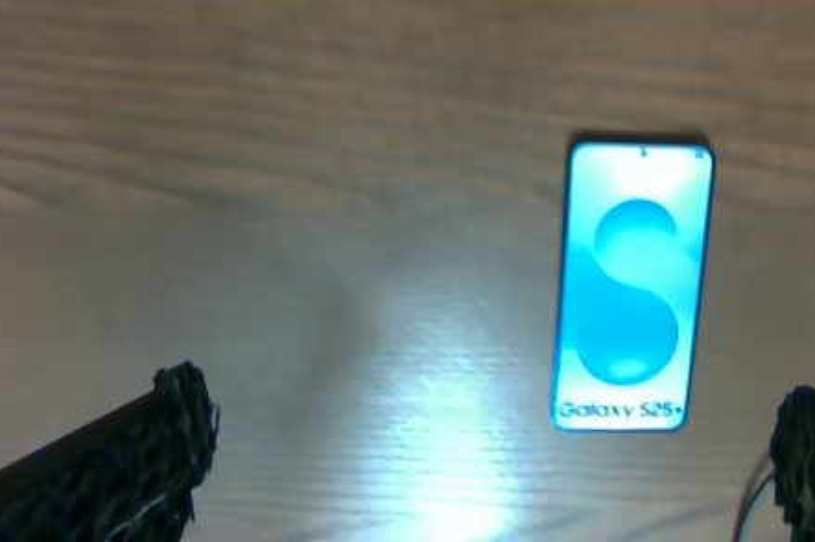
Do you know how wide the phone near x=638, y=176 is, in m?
0.074 meters
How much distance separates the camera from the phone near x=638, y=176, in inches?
11.9 inches
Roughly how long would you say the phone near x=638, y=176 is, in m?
0.160 meters
